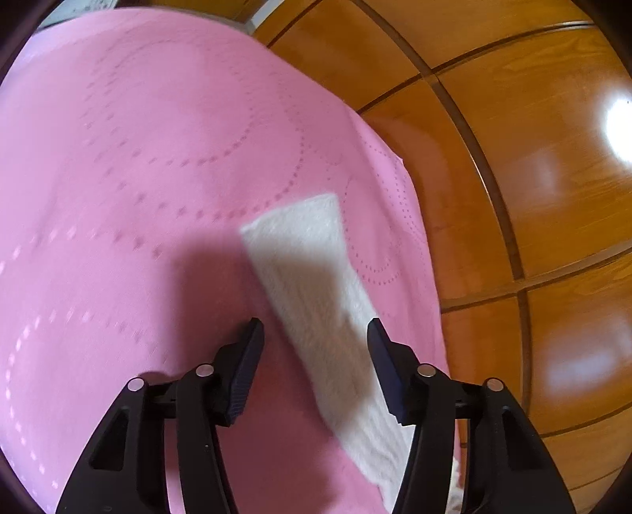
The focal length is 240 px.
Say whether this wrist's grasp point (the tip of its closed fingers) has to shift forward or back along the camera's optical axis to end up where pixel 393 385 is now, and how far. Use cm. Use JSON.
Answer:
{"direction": "back", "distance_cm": 4.8}

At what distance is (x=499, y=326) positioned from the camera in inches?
12.69

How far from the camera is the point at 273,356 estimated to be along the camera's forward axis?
5.36 inches

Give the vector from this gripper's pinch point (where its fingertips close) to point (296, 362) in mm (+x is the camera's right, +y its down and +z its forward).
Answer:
(-12, 29, 16)

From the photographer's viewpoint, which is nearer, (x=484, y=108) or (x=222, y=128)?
(x=222, y=128)

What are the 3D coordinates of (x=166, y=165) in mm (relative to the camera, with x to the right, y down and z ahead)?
(-85, -56, 113)

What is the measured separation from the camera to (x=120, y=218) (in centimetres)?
9.0

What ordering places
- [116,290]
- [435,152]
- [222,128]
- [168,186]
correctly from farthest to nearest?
[435,152]
[222,128]
[168,186]
[116,290]

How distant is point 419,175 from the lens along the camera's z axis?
13.94 inches

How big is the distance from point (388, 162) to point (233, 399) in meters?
0.339

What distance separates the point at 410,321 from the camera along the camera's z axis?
274 mm

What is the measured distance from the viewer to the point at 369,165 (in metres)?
0.291

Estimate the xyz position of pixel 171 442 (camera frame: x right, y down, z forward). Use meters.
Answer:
(-0.067, 0.084, 0.075)

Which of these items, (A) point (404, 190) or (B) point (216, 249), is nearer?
(B) point (216, 249)

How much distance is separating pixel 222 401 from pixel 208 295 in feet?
0.210

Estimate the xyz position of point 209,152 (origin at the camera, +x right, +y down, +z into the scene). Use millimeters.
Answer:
(-69, -73, 138)

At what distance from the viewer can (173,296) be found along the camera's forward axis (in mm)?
105

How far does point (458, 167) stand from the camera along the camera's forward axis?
1.020 feet

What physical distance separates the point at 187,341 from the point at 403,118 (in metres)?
0.419

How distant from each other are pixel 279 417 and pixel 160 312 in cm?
9.2

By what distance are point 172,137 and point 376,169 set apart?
0.252m

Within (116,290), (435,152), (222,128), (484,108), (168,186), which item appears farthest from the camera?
(435,152)

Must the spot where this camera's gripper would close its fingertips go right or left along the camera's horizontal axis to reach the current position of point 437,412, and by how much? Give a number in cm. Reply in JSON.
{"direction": "right", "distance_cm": 3.7}

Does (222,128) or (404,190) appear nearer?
(222,128)

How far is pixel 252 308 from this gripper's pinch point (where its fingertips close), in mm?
37

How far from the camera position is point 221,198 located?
13.9cm

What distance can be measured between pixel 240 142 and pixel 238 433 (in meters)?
0.191
